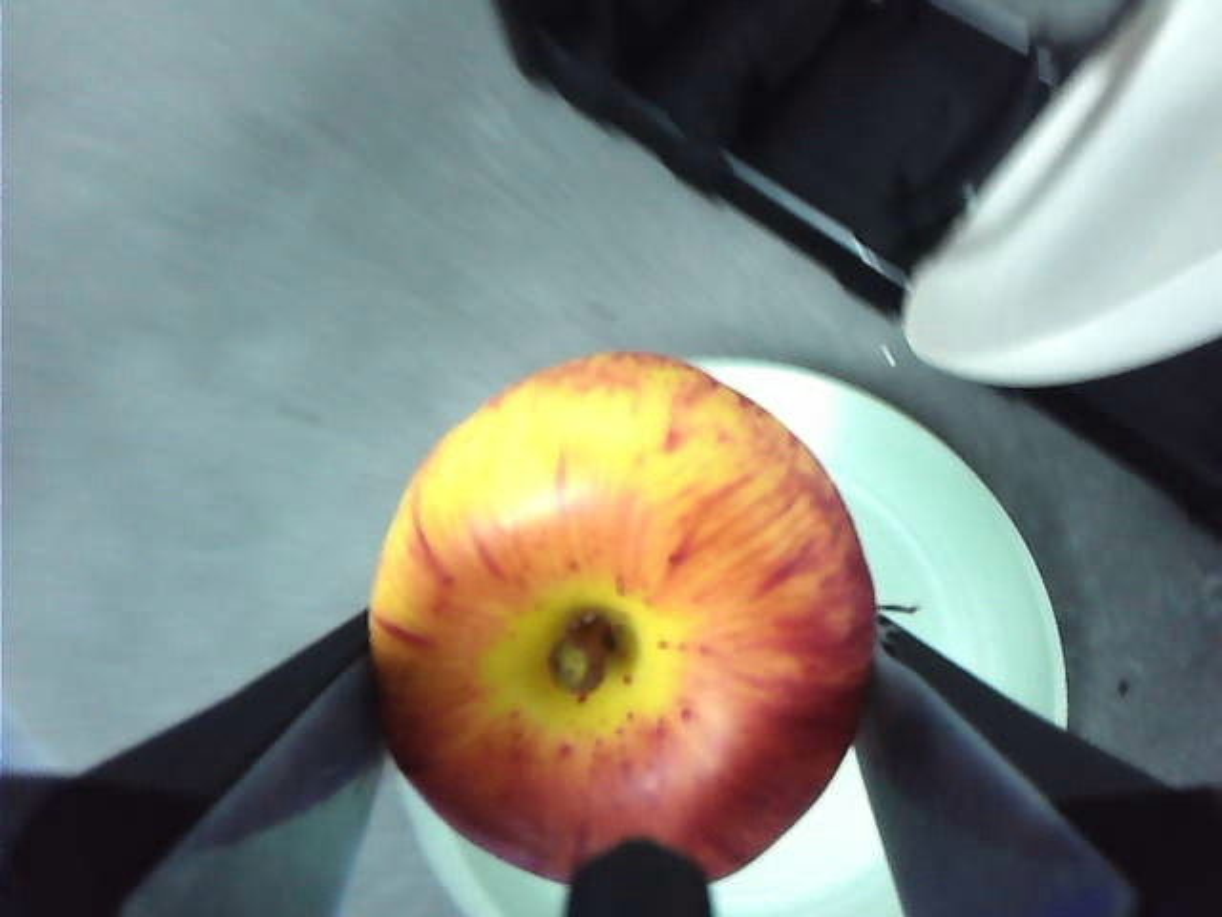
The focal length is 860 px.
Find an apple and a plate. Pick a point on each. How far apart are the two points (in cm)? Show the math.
Apple: pixel (621, 606), depth: about 10.3 cm
Plate: pixel (948, 554), depth: about 27.9 cm
Difference across the image: about 10.5 cm
Depth difference = 27.9 - 10.3 = 17.6 cm
Total distance = sqrt(difference across the image^2 + depth difference^2) = sqrt(10.5^2 + 17.6^2) = 20.5 cm
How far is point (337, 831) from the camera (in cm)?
9.8
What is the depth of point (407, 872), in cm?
28.9
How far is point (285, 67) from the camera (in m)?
0.377
